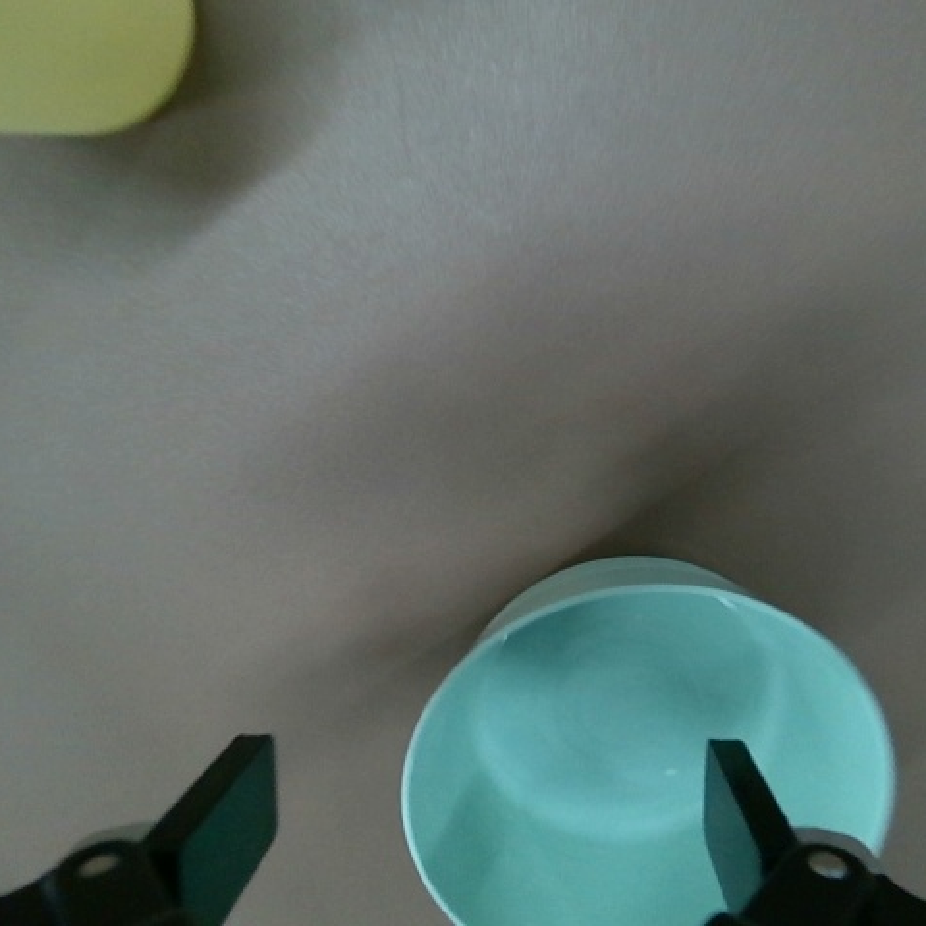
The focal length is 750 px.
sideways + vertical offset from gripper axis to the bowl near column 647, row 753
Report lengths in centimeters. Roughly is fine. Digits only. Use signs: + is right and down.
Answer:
(4, 3)
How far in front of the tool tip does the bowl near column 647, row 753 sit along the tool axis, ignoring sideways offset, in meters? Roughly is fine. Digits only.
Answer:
0.06
